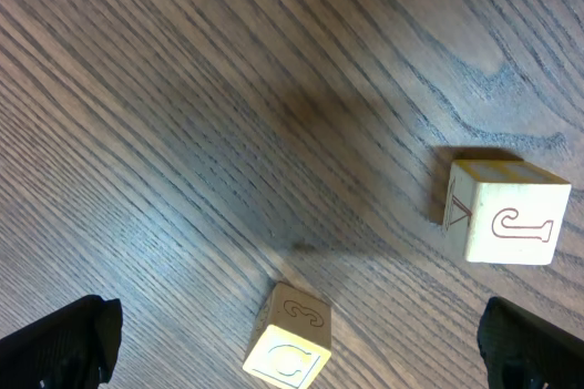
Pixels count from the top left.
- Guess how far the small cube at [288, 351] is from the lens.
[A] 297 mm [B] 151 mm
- [B] 151 mm
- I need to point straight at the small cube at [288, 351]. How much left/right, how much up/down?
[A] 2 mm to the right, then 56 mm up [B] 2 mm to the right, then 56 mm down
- [B] 2 mm to the right, then 56 mm down
